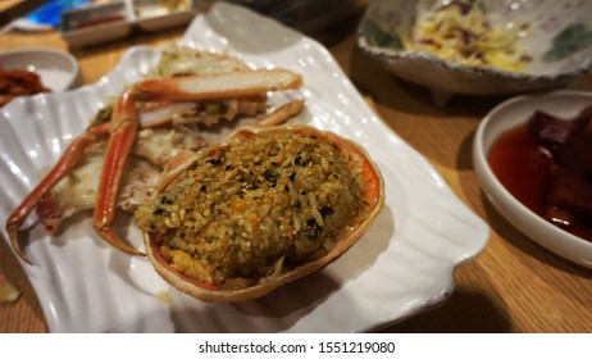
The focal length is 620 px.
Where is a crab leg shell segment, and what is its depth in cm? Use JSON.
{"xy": [217, 85], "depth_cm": 35.9}
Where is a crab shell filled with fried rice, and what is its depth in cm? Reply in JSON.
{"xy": [262, 210], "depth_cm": 26.7}
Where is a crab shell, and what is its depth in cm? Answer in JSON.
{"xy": [292, 272], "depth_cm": 27.2}
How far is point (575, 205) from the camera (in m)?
0.316
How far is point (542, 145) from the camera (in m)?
0.359
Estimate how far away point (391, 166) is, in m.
0.332
